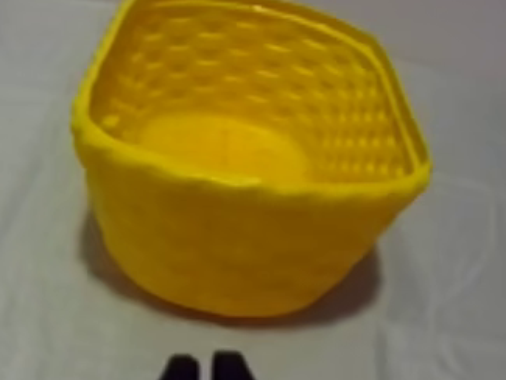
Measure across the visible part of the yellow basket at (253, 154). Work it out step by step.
Real span ~ 16.4 cm
Opposite edges: (79, 90), (394, 216)
Span in the image = sqrt((394 - 79)**2 + (216 - 90)**2) = 339 px
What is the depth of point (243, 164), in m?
0.435
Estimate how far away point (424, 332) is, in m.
0.358
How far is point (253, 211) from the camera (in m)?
0.262
